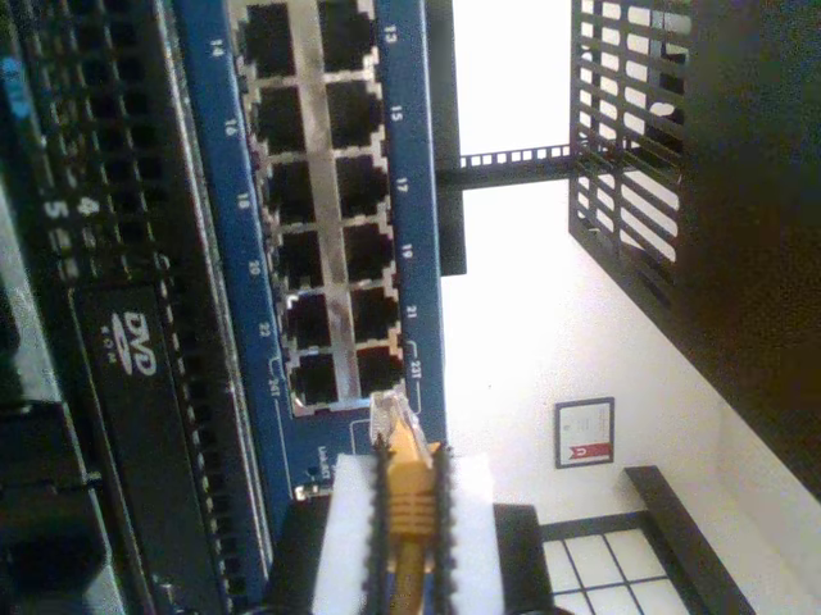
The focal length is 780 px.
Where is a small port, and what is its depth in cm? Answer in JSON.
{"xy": [363, 182], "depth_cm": 15.6}
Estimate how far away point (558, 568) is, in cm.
343.9
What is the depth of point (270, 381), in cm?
16.9
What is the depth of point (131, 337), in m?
0.150
